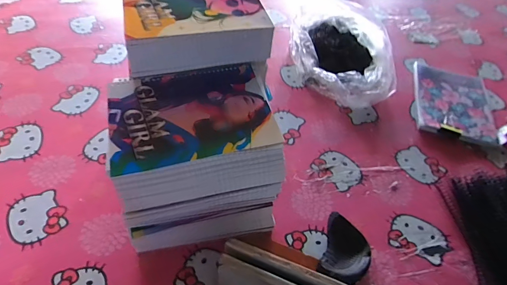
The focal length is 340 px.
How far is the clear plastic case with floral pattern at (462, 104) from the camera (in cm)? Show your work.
Endpoints: (414, 62), (499, 144)
Real span ≈ 26.1 cm
Apparent span = √((499 − 414)² + (144 − 62)²) = 118 px
Depth = focal length × real span / apparent span = 340 × 26.1 / 118 = 75.2 cm
